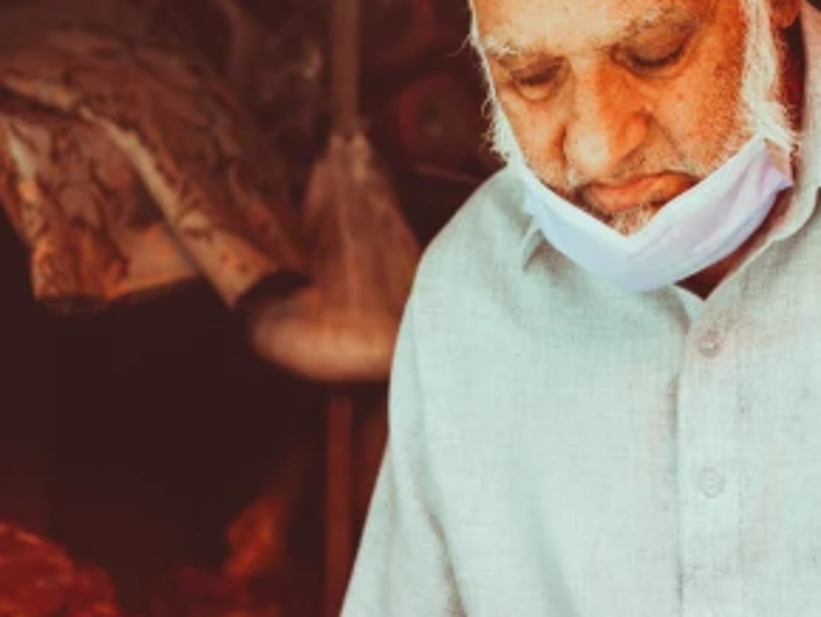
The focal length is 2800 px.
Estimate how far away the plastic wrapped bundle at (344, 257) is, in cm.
390.6
